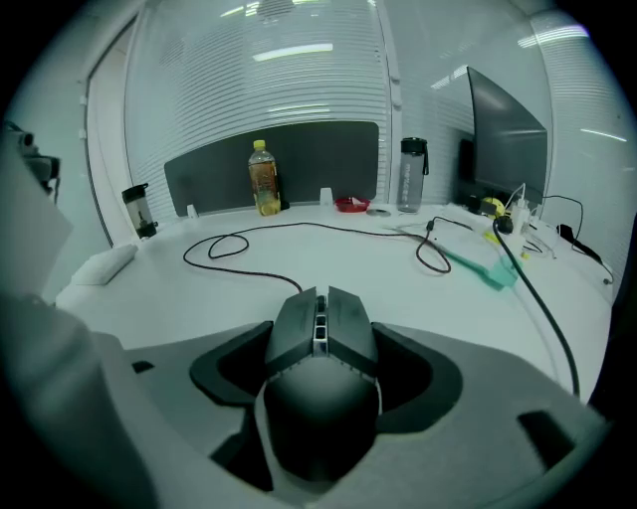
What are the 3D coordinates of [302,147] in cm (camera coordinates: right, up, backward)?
(-5.3, 30.6, -39.6)

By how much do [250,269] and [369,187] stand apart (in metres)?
0.427

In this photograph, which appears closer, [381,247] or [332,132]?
[381,247]

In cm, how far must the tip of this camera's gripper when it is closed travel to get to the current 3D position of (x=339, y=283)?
6.6

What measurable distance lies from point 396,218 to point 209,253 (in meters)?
0.416

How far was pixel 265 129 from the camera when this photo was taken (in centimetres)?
36.6

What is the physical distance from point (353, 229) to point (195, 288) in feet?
0.935

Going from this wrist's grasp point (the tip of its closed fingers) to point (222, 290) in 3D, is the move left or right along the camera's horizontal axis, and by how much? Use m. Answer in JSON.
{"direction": "left", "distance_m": 0.110}

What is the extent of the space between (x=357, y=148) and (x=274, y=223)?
32.8 cm

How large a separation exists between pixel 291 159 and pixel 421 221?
40.7 cm

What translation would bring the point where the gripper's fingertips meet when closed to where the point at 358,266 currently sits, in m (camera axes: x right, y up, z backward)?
(0.057, 0.031, -0.081)

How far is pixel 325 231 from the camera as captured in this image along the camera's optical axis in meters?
0.294

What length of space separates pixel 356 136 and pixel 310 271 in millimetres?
424

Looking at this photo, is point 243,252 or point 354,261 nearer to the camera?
point 354,261

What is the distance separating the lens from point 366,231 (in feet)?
0.940

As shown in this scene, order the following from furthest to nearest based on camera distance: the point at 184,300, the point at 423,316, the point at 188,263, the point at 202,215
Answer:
1. the point at 202,215
2. the point at 188,263
3. the point at 184,300
4. the point at 423,316

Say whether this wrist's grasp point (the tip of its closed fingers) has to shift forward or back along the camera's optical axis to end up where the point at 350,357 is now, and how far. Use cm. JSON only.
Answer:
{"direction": "back", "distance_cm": 3.0}

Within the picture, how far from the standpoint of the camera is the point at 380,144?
39.9cm

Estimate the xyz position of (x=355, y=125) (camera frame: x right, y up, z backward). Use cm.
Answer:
(10.4, 36.2, -35.6)

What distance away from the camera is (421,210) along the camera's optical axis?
418 mm

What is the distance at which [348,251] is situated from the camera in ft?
0.736

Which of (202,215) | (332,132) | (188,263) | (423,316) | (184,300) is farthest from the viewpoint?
(202,215)

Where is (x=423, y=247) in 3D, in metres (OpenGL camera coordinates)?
(0.169, 0.005, -0.217)

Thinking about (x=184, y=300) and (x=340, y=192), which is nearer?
(x=184, y=300)

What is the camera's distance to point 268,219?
38.8 centimetres

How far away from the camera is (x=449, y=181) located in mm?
436

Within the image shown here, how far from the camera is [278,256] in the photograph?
0.719ft
